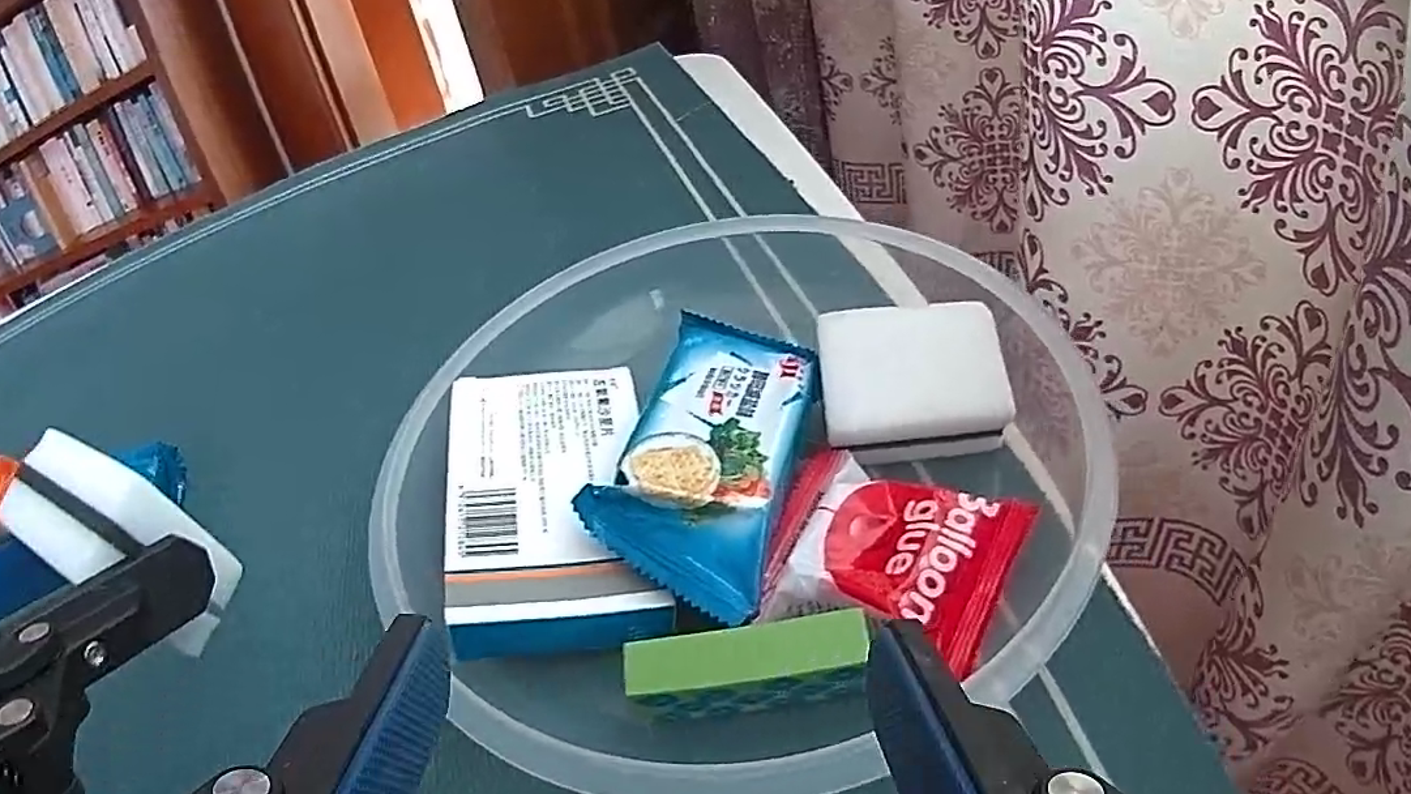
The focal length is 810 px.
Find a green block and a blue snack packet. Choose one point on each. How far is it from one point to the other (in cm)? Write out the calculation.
Green block: at (792, 661), depth ~ 18.3 cm
Blue snack packet: at (705, 466), depth ~ 22.0 cm
Difference across the image ~ 4.8 cm
Depth difference = 22.0 - 18.3 = 3.7 cm
Distance = sqrt(difference across the image**2 + depth difference**2) = sqrt(4.8**2 + 3.7**2) = 6.1 cm
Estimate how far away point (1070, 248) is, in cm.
33.0
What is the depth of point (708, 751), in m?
0.197
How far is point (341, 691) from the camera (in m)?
0.237
